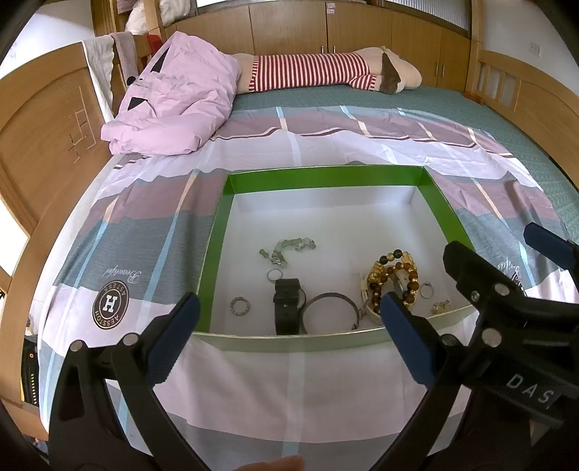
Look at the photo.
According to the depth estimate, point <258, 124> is 21.9 inches from the camera.
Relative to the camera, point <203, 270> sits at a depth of 7.5 inches.
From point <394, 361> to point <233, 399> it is 6.6 inches.
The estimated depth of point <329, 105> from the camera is 25.5 inches.
